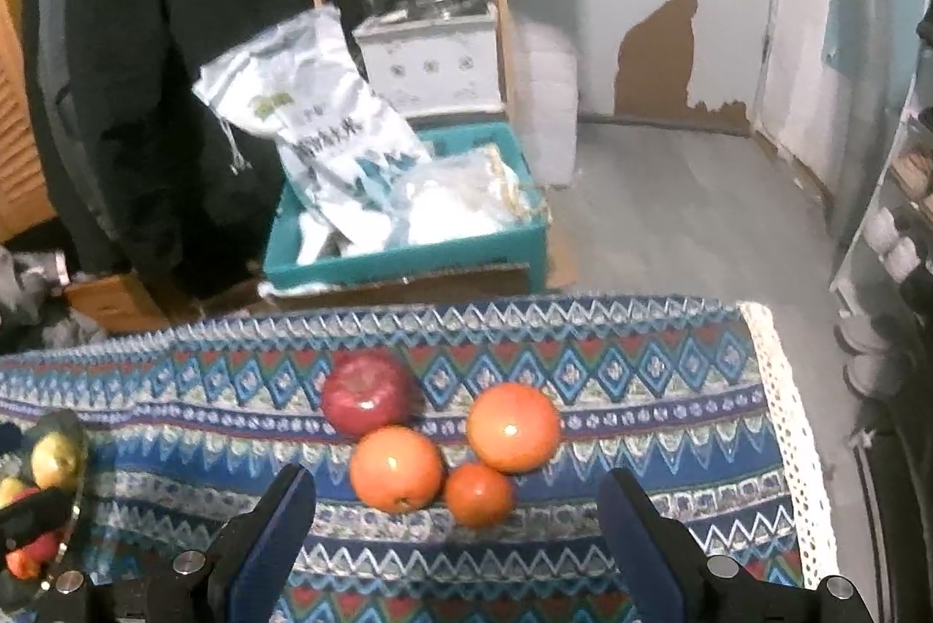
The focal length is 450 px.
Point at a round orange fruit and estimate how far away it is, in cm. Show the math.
Pixel: (398, 470)
Endpoints: (349, 469), (442, 469)
Apparent size = 442 - 349 = 93 px
Physical size ≈ 6.2 cm
Distance from the camera = focal length * physical size / apparent size = 450 * 6.2 / 93 = 30.0 cm
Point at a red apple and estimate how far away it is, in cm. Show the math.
Pixel: (369, 390)
Endpoints: (320, 404), (410, 375)
Apparent size = sqrt((410 - 320)^2 + (404 - 375)^2) = 95 px
Physical size ≈ 6.9 cm
Distance from the camera = focal length * physical size / apparent size = 450 * 6.9 / 95 = 32.7 cm
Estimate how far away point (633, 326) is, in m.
0.362
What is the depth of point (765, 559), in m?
0.236
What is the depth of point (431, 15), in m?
0.609
